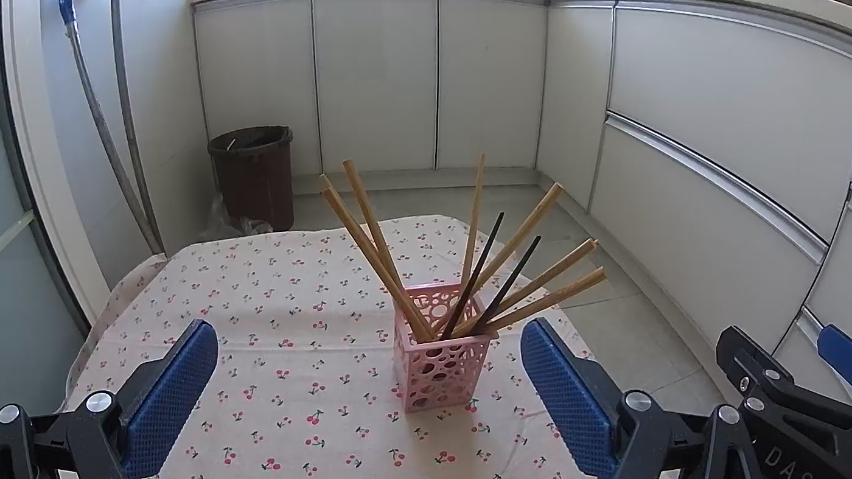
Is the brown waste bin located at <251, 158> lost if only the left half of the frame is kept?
no
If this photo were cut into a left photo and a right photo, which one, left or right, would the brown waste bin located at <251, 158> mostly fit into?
left
